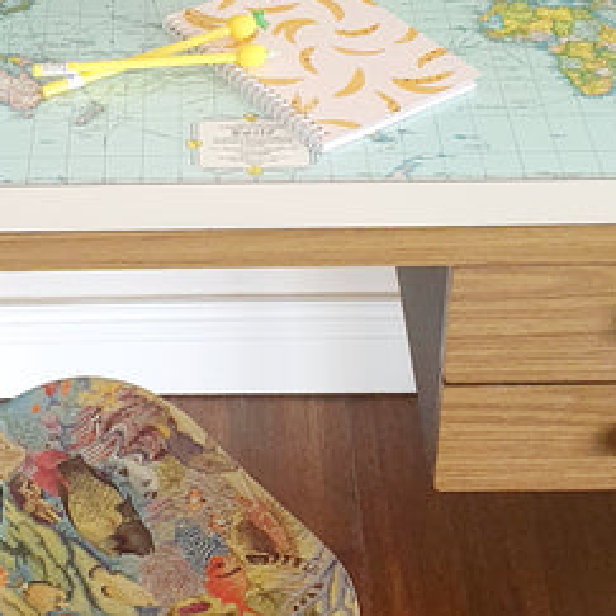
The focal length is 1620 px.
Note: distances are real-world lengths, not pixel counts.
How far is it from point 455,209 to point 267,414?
3.06 feet

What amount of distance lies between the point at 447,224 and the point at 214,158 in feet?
0.59

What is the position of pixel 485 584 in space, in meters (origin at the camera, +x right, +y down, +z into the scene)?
(0.20, 0.31, 1.86)

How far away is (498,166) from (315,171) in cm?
13

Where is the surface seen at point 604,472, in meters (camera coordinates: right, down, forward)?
(0.24, 0.13, 1.34)

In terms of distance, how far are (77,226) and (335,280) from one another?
86 cm

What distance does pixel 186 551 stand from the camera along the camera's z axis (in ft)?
4.43

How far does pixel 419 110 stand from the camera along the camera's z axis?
1.22 metres

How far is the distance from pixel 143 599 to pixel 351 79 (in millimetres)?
446

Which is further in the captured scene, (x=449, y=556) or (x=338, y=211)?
(x=449, y=556)

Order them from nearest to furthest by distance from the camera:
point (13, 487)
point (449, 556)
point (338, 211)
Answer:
point (338, 211) → point (13, 487) → point (449, 556)

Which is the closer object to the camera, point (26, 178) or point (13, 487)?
point (26, 178)

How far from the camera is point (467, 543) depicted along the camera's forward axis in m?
1.90

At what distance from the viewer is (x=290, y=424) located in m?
2.03

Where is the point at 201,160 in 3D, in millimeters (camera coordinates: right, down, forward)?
(-78, -108, 1182)

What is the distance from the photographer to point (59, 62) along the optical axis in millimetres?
1269

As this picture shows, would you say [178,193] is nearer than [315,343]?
Yes

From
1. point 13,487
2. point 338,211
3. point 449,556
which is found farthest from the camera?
point 449,556

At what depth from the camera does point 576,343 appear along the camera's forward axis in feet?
4.07

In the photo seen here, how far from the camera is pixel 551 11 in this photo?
1337mm

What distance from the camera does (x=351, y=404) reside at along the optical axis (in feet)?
6.75

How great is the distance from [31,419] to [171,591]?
22cm

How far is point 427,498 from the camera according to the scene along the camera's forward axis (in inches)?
76.6
